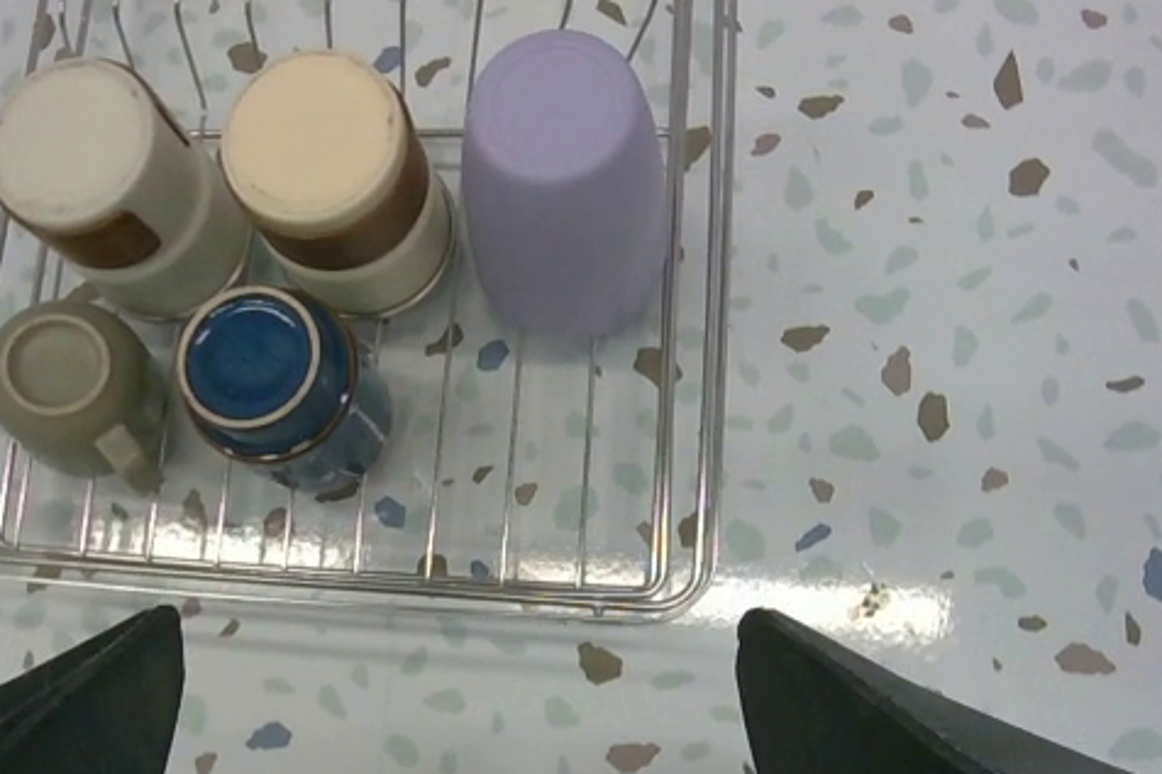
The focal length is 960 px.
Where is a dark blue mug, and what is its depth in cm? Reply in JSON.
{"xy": [281, 387], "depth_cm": 31.7}
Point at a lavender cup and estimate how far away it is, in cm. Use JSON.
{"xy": [562, 162], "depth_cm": 28.7}
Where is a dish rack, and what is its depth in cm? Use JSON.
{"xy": [548, 477], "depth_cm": 40.7}
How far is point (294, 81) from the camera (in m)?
0.33
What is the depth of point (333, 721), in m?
0.40
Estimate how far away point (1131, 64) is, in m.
0.40
